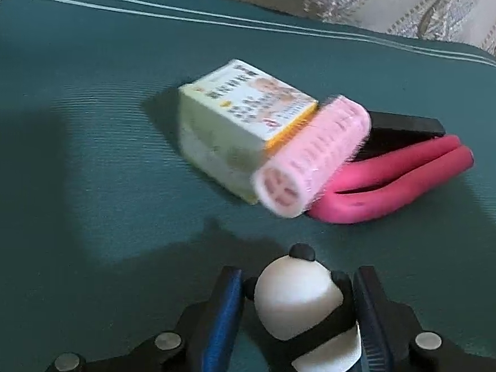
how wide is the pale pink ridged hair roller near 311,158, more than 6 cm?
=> no
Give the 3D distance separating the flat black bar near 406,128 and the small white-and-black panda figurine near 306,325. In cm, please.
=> 14.5 cm
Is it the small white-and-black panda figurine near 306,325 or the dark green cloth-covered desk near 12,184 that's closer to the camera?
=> the small white-and-black panda figurine
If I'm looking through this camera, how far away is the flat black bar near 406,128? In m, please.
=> 0.207 m
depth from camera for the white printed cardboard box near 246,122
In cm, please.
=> 14.5 cm
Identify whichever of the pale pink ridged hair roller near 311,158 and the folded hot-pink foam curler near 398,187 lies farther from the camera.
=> the folded hot-pink foam curler
